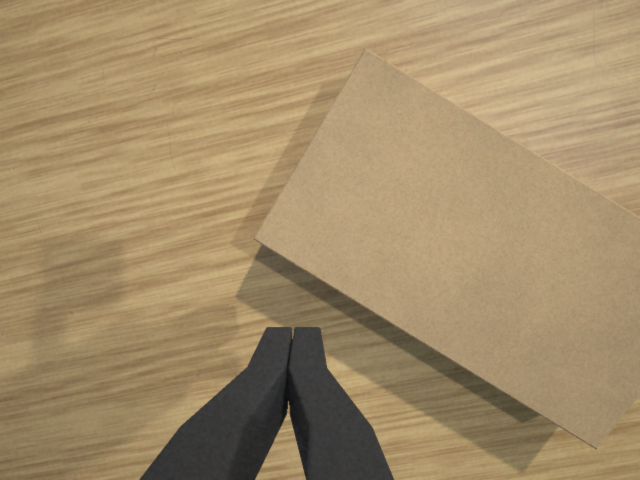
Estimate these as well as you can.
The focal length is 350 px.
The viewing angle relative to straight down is 7°.
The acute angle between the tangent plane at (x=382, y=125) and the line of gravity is 90°.
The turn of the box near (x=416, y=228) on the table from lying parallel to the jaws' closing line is 31°.
